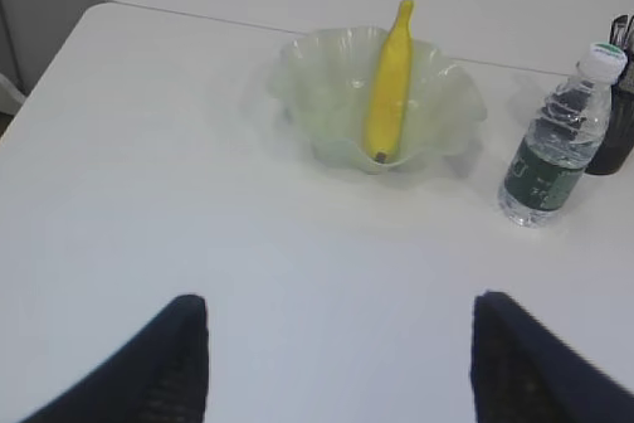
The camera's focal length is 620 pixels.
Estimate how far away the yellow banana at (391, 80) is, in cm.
63.8
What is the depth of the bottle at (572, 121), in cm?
54.6
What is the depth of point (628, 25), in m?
0.62
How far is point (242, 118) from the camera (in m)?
0.64
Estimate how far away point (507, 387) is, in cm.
9.9
